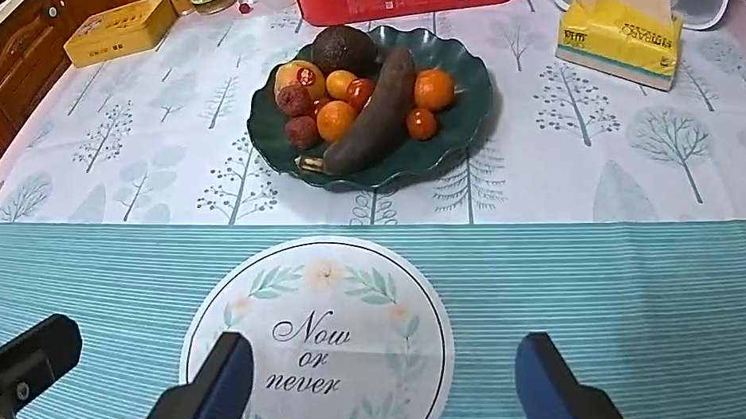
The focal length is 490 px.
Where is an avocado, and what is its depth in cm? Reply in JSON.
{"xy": [339, 46], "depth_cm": 47.6}
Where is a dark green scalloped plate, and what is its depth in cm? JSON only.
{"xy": [414, 162], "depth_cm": 42.7}
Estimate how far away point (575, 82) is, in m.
0.477
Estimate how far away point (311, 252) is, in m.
0.390
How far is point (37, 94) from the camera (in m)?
1.315
